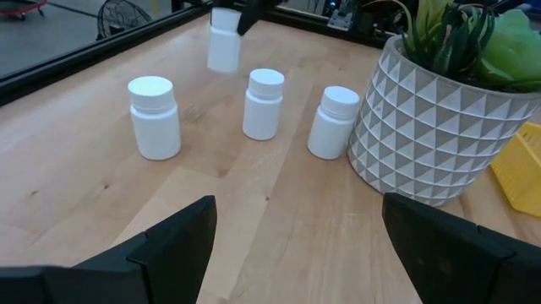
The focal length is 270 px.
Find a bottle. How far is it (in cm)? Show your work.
Position in the image: (153, 109)
Edge pixels: (147, 76), (163, 159)
Span in the image = √((163 − 147)² + (159 − 76)²) = 85 px
True span ≈ 7.7 cm
Depth = focal length × true span ÷ span in the image = 270 × 7.7 ÷ 85 = 24.5 cm
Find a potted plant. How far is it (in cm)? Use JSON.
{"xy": [453, 96], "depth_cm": 19.7}
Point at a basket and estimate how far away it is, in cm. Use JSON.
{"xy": [516, 165], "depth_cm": 29.3}
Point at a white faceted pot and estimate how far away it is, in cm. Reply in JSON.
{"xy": [436, 125], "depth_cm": 21.2}
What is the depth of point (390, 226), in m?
0.101
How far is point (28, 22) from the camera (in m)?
2.448
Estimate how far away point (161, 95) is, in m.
0.225
